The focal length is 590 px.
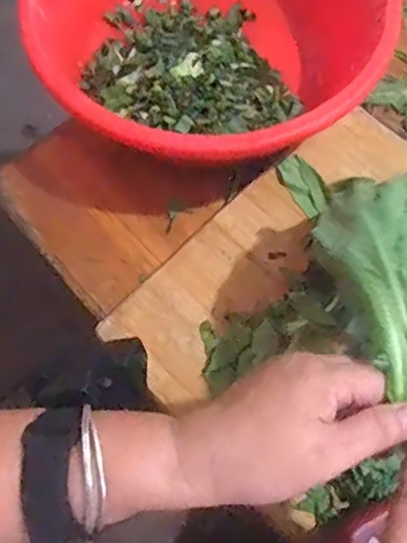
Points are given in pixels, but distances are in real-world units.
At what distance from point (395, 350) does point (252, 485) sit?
9.9 cm

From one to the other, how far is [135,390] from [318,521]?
17.4 centimetres

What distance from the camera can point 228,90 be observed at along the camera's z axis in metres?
0.479

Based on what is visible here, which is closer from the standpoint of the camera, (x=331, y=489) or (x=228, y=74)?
(x=331, y=489)

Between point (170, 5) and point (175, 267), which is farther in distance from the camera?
point (170, 5)

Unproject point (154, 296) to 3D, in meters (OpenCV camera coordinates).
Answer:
(-0.038, 0.019, 0.461)

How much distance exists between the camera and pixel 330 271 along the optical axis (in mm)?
419

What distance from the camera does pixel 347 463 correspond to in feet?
0.916

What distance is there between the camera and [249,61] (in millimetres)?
515

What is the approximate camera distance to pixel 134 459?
11.10 inches

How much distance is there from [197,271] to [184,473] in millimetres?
209

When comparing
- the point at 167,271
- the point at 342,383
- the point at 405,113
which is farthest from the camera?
the point at 405,113

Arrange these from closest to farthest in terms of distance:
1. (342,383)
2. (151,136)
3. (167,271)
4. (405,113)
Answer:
(342,383) < (151,136) < (167,271) < (405,113)

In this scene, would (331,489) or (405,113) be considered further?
(405,113)

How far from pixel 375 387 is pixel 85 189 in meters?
0.305

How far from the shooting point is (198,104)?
1.522 ft

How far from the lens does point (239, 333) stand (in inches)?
17.55

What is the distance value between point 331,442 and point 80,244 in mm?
288

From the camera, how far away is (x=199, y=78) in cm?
47.8

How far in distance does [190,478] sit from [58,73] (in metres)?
0.296

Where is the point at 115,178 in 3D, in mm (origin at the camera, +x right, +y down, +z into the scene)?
(-76, -80, 505)

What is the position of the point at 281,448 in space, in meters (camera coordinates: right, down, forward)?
(0.035, 0.079, 0.276)

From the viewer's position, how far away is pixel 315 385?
0.941 ft
